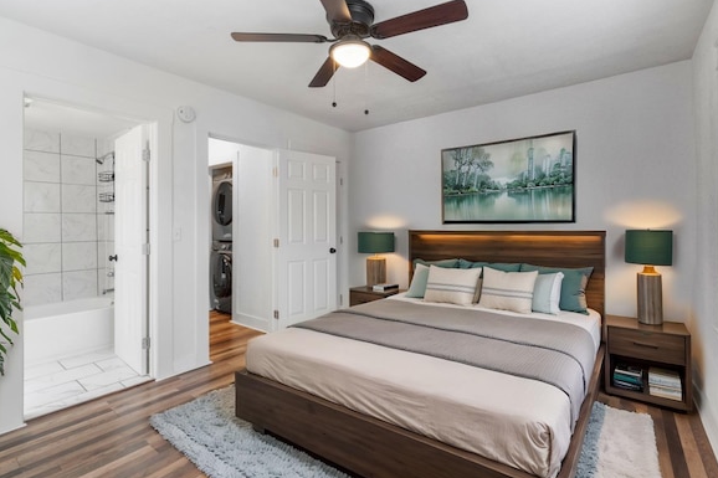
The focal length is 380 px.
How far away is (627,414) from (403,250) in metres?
2.60

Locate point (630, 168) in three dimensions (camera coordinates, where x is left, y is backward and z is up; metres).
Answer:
(-2.28, -3.20, 0.60)

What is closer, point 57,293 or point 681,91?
point 681,91

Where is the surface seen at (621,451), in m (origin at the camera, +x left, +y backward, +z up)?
(-1.47, -2.16, -1.19)

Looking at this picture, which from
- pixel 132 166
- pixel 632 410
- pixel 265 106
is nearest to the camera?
pixel 632 410

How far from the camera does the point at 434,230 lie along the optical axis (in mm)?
4313

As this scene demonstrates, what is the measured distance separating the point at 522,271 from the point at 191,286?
2945 millimetres

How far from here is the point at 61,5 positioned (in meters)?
2.18

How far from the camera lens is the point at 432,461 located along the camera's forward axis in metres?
1.61

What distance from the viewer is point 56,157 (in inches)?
178

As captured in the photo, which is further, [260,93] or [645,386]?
[260,93]

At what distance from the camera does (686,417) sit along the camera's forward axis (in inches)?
101

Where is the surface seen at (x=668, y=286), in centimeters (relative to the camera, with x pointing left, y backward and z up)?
(-248, -307, -38)

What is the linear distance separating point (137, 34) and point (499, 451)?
3.16 meters

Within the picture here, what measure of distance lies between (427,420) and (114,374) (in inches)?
114

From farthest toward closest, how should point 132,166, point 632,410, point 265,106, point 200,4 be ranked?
1. point 265,106
2. point 132,166
3. point 632,410
4. point 200,4

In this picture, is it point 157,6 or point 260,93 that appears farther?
point 260,93

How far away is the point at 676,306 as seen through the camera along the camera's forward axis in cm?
305

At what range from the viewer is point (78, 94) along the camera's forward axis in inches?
103

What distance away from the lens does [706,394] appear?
8.18 ft

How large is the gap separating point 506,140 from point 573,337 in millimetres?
2134

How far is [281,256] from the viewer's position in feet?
13.5

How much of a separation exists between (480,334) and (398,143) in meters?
2.87
